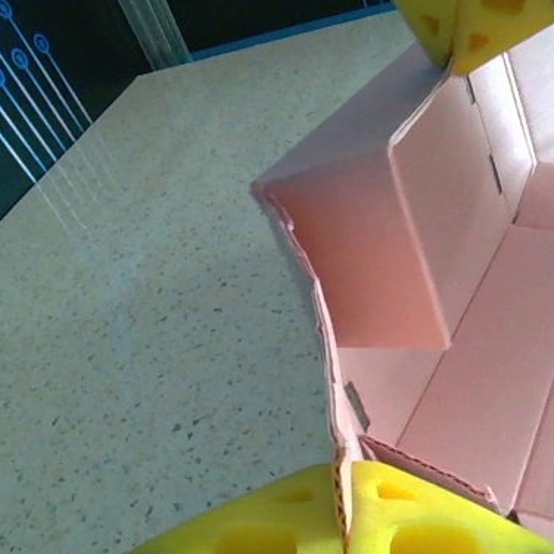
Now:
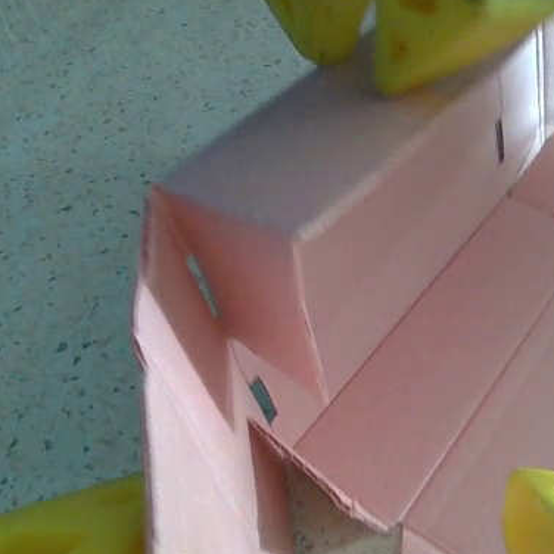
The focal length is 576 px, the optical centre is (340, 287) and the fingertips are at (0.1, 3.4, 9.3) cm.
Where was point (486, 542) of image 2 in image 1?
out of view
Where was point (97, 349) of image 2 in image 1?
[206, 423]
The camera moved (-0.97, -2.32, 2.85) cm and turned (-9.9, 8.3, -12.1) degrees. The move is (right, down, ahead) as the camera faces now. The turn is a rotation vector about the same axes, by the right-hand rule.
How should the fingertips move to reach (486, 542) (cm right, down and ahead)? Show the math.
Match in image 1: out of view, so can't triangulate
Depth by eye ≈ 16.2 cm
Right of the camera = (x - centre x) · depth / focal length = (486 - 340) · 16.2 / 576 = 4.1 cm
Down from the camera = (y - centre y) · depth / focal length = (542 - 287) · 16.2 / 576 = 7.2 cm
From the fingertips = (right, down, depth) - fingertips = (4.1, 7.2, 16.2) - (0.1, 3.4, 9.3) = (4.0, 3.8, 6.9) cm
Is that point where the fingertips would close? no
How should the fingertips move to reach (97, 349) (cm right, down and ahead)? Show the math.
Match in image 1: (206, 423)
Lens distortion: small
With the camera's turn undone = (206, 423) rotated by (9.9, -8.3, 12.1) degrees = (103, 285)
Parallax in y = 285 - 349 = -64 px
Pixels from centre = 285 - 287 = -2 px
Depth = (focal length · move down - pixels from centre · move ahead) / parallax = (576 · (-2.32) - (-2) · 2.85) / (-64) = (-1336.32 - (-5.7)) / (-64) = -1330.62 / (-64) = 20.8 cm
Right of the camera = (x - centre x) · depth / focal length = (97 - 340) · 20.8 / 576 = -8.8 cm
Down from the camera = (y - centre y) · depth / focal length = (349 - 287) · 20.8 / 576 = 2.2 cm
From the fingertips = (right, down, depth) - fingertips = (-8.8, 2.2, 20.8) - (0.1, 3.4, 9.3) = (-8.9, -1.2, 11.5) cm
Is that point where the fingertips would close? no
